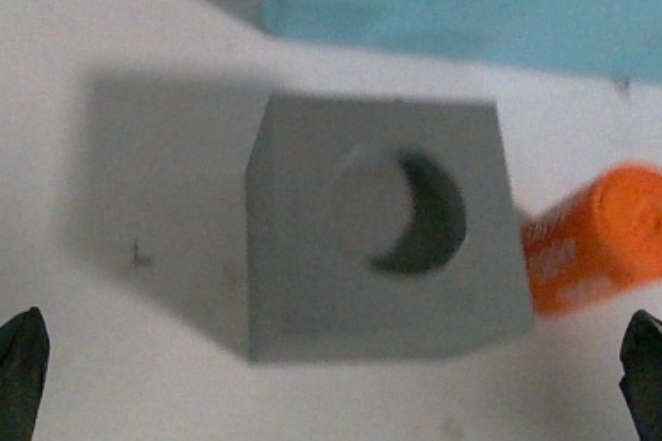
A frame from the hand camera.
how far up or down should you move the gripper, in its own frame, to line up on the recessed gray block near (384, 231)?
down by 0.081 meters
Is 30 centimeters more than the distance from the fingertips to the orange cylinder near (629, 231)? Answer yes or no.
yes
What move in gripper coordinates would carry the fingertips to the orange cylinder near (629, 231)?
right by 0.128 meters, down by 0.079 meters and forward by 0.134 meters
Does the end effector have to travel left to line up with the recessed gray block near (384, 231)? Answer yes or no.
no
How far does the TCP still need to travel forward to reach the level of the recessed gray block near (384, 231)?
0.137 meters
